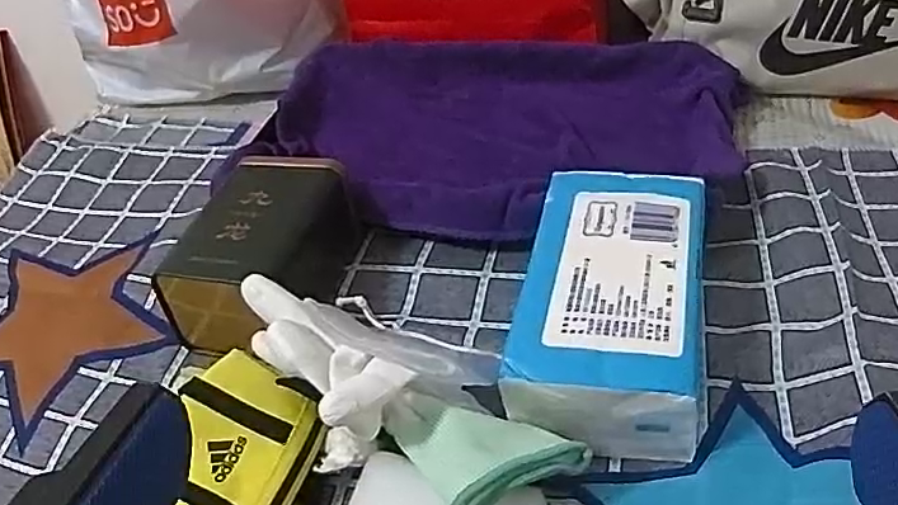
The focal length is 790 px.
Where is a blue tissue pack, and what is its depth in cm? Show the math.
Position in the image: (602, 360)
Edges: (514, 310), (702, 320)
Apparent size = sqrt((702 - 514)**2 + (320 - 310)**2) = 188 px
True size ~ 8.8 cm
Distance from the camera = focal length * true size / apparent size = 790 * 8.8 / 188 = 37.0 cm
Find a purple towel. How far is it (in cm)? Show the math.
Position in the image: (446, 137)
Edges: (254, 140), (736, 142)
Apparent size = sqrt((736 - 254)**2 + (142 - 140)**2) = 482 px
True size ~ 35.3 cm
Distance from the camera = focal length * true size / apparent size = 790 * 35.3 / 482 = 57.9 cm
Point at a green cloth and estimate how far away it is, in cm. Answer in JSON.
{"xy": [475, 458], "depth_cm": 30.1}
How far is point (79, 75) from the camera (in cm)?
89.7
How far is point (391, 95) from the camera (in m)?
0.639
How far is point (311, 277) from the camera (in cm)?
43.4
